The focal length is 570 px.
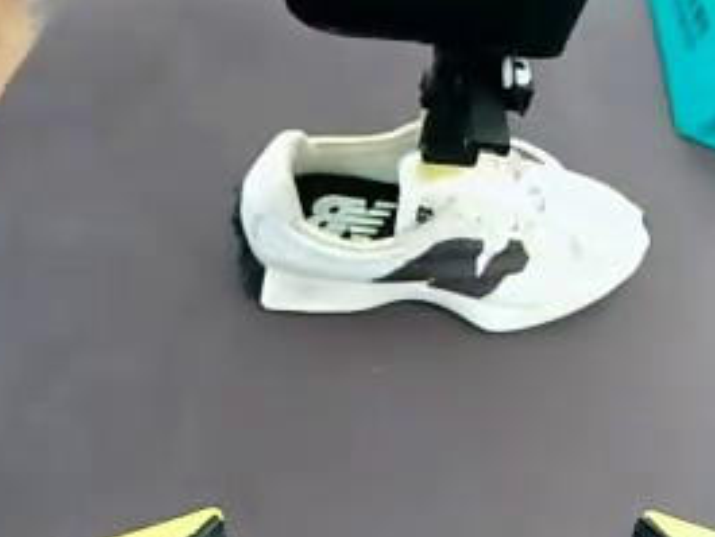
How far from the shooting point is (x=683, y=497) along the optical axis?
13.86 inches

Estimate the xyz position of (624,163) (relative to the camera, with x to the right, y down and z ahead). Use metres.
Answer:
(0.241, -0.101, 0.473)

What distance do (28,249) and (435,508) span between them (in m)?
0.348

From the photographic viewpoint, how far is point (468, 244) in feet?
1.074

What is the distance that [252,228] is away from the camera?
32.6 cm

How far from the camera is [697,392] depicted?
0.389 metres

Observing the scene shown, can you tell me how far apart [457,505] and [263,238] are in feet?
0.681

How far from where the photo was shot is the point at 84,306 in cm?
36.9

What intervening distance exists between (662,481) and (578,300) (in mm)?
154

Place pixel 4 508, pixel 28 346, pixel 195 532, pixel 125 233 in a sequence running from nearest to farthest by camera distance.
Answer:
pixel 195 532 → pixel 4 508 → pixel 28 346 → pixel 125 233

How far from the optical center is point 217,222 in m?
0.405

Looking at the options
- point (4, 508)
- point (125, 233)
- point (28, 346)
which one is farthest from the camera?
point (125, 233)

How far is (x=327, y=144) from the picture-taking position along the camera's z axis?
0.335m

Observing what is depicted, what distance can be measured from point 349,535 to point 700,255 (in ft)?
1.248

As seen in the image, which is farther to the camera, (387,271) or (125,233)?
(125,233)

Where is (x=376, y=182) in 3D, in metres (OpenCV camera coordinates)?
(0.012, -0.057, 0.372)

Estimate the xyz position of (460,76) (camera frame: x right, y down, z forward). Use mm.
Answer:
(40, -78, 219)

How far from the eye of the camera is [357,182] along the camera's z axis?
37.0cm

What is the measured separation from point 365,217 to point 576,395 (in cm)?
19.5

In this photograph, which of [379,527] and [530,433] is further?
[530,433]

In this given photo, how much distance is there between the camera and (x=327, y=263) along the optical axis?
326 millimetres

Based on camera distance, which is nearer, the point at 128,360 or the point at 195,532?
the point at 195,532
